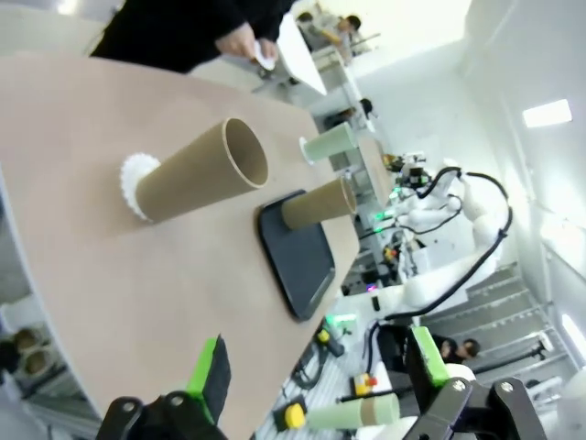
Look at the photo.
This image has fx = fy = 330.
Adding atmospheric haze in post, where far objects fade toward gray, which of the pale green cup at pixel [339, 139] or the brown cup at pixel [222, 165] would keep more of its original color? the brown cup
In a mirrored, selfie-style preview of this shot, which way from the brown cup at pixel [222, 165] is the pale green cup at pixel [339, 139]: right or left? left
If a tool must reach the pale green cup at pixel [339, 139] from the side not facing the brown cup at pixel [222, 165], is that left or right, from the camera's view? right
